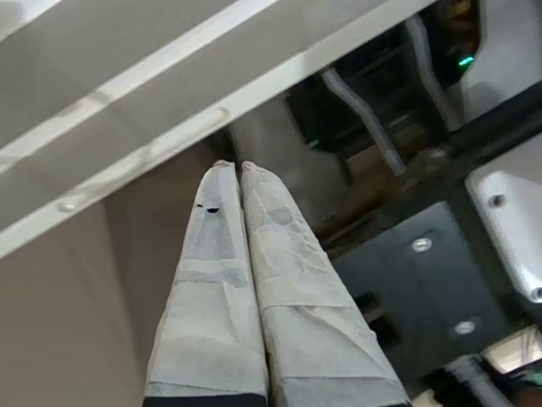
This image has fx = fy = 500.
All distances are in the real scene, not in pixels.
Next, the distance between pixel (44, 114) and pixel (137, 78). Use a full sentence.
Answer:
A straight line from pixel (44, 114) to pixel (137, 78) would be 6.9 centimeters long.
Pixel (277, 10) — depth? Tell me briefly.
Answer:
The camera's distance to pixel (277, 10) comes out to 30.7 centimeters.
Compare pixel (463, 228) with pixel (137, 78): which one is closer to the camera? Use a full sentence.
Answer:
Out of pixel (463, 228) and pixel (137, 78), closest to the camera is pixel (137, 78).
